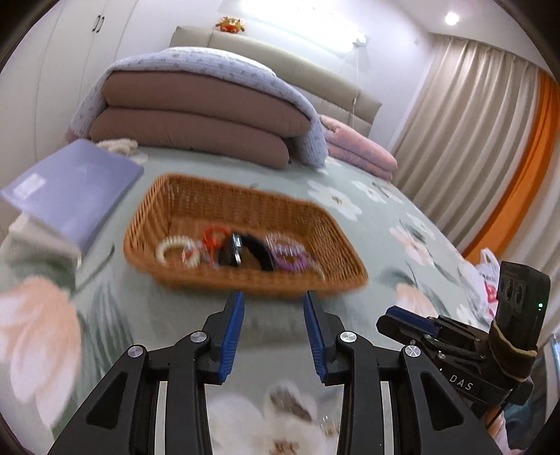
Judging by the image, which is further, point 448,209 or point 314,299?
point 448,209

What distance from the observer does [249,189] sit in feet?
1.08

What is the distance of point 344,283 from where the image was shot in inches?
9.36

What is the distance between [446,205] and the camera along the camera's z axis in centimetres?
139.6

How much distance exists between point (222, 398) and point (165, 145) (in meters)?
0.57

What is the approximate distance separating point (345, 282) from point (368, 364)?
186 mm

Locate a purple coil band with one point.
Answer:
[292, 259]

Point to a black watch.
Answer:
(242, 250)

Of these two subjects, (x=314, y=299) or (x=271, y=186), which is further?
(x=271, y=186)

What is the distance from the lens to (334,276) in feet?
0.98

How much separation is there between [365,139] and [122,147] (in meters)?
1.34

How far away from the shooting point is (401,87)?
157.2 cm

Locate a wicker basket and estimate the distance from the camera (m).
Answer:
(168,200), 0.283 m

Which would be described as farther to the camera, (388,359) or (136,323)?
(136,323)

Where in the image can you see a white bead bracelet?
[177, 250]

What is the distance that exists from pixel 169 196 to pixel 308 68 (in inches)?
64.90

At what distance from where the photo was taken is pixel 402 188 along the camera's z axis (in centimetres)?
185.6

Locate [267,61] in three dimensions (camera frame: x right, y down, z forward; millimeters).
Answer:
(-59, -1290, 1172)

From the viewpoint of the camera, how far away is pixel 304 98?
1.805 ft

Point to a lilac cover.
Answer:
(87, 189)

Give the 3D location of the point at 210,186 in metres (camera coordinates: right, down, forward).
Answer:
(-0.098, -0.080, 0.306)

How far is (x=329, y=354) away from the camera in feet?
0.23

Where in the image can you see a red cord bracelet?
(214, 236)
